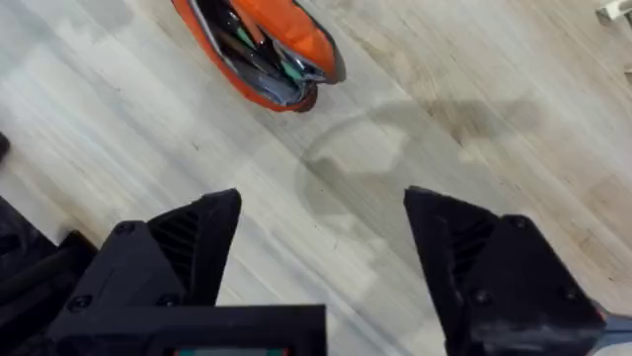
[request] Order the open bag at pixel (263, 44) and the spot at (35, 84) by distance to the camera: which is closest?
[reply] open bag at pixel (263, 44)
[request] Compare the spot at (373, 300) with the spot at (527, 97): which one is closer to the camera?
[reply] spot at (527, 97)
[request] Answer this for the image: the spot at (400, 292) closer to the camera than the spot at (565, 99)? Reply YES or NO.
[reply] NO.
